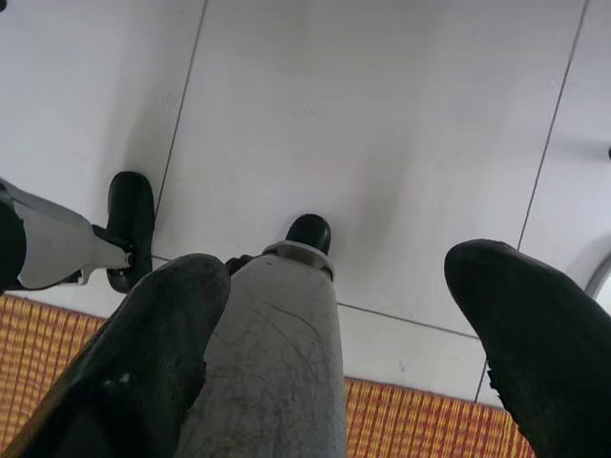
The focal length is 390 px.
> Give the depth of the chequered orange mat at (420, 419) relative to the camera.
approximately 22.7 inches
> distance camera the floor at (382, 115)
approximately 22.5 inches
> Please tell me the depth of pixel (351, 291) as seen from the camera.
approximately 22.6 inches
